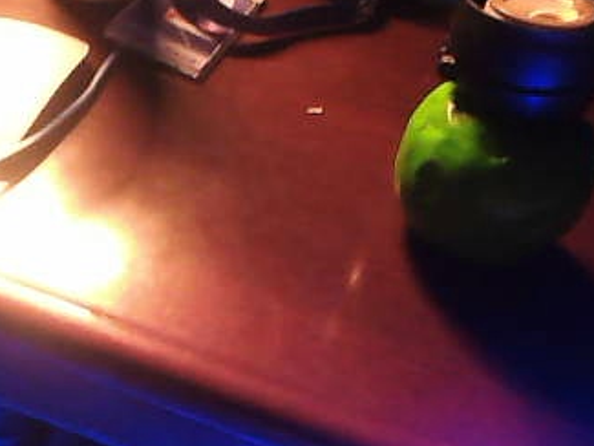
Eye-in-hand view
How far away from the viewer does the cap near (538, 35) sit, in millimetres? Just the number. 313
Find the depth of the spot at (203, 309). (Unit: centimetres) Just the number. 32.8
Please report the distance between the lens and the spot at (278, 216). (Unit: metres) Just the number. 0.377
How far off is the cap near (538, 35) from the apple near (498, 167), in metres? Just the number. 0.051
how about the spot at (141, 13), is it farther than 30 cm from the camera yes
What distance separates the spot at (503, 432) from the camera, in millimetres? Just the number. 320
